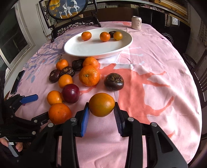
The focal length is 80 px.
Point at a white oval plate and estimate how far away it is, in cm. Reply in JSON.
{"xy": [90, 49], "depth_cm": 26.1}
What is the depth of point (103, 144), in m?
0.10
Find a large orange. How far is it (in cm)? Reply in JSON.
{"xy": [59, 113], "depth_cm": 11.3}
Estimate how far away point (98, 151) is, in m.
0.09
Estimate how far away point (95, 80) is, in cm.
15.8
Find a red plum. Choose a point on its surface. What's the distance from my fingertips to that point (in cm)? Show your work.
Where the fingertips would meet: at (103, 106), depth: about 12.9 cm
Red plum: at (70, 93), depth: about 13.9 cm
Forward = object depth - fingertip depth = 13.9 - 12.9 = 1.0 cm
Right of the fingertips: about -6.0 cm
Down from the fingertips: about -2.0 cm
Straight-line distance = sqrt(forward^2 + right^2 + down^2) = sqrt(1.0^2 + (-6.0)^2 + (-2.0)^2) = 6.4 cm
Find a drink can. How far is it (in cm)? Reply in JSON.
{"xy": [136, 23], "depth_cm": 33.9}
